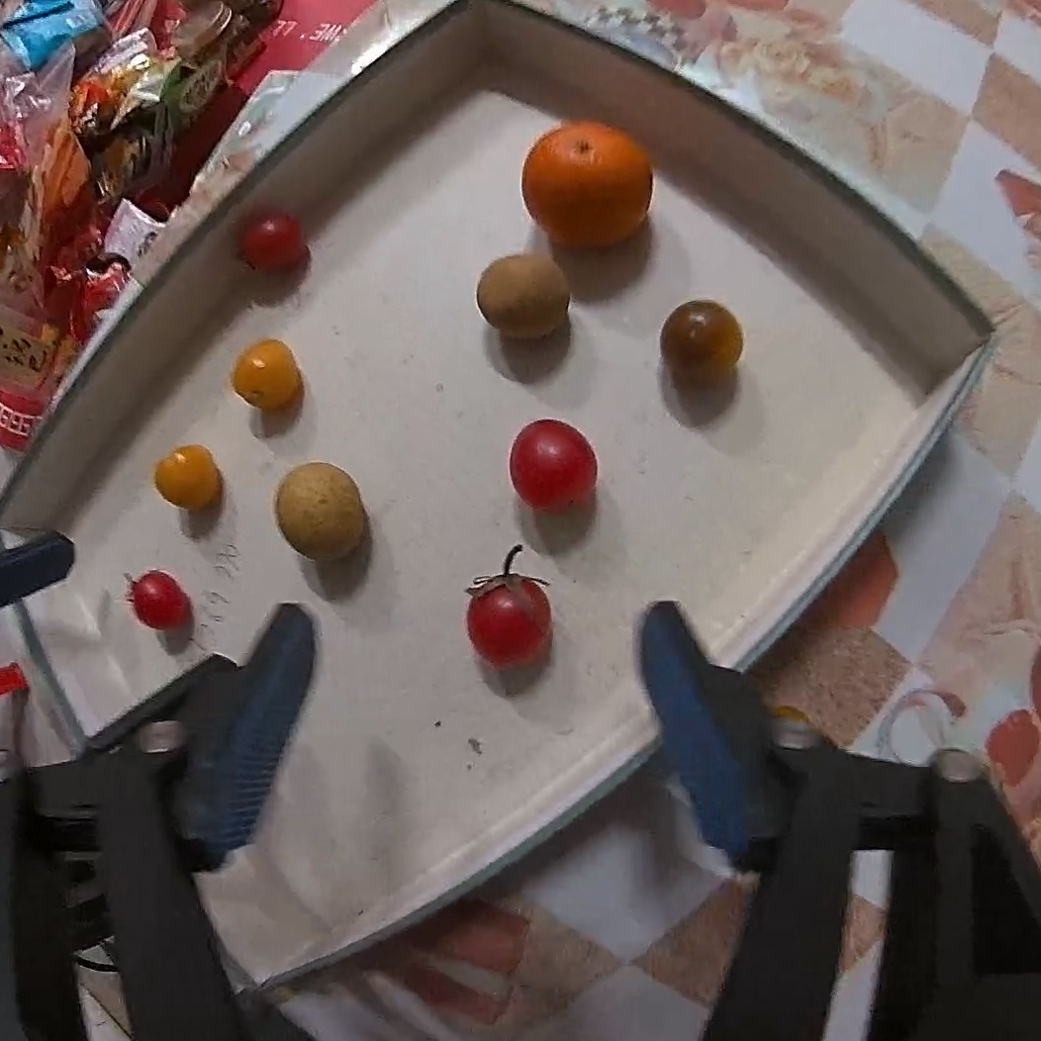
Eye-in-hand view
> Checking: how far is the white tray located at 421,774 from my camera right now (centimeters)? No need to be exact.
Roughly 16cm
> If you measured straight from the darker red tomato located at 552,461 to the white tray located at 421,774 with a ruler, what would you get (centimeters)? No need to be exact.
Roughly 10cm
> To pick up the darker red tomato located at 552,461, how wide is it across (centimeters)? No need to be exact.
Roughly 2cm
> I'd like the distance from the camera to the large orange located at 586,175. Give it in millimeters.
Roughly 150mm
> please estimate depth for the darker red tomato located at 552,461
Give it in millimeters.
Roughly 149mm
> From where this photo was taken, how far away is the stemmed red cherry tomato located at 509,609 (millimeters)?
Roughly 145mm
